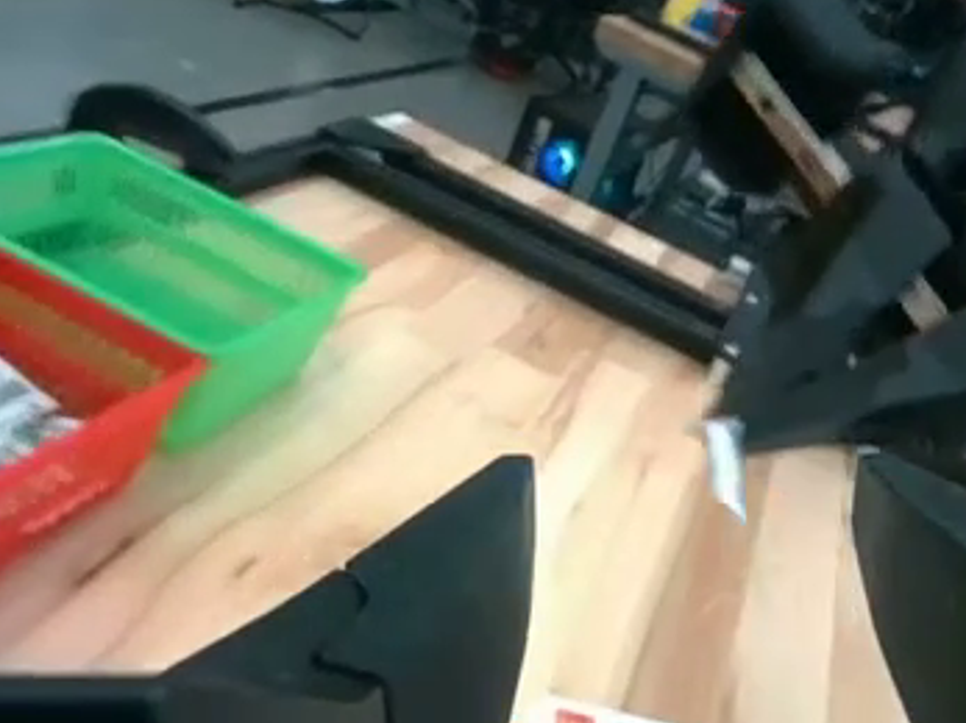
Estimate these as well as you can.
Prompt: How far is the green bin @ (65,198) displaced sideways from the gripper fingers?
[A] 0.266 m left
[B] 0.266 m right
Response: A

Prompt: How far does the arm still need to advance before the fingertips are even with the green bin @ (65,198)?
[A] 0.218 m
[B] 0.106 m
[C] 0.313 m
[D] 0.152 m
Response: C

